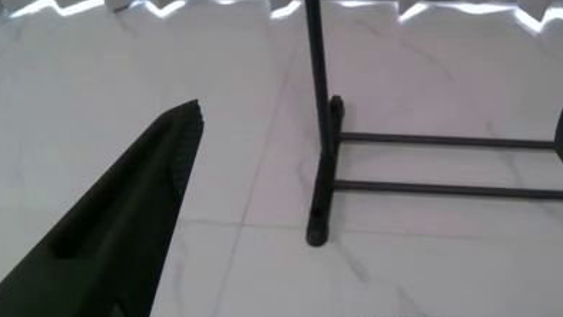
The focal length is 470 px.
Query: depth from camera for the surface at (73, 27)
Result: 154 cm
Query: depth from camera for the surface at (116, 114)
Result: 123 cm
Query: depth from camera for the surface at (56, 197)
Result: 107 cm
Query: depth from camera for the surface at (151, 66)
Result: 135 cm
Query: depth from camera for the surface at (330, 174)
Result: 97 cm
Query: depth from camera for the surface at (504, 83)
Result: 115 cm
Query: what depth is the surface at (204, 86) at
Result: 127 cm
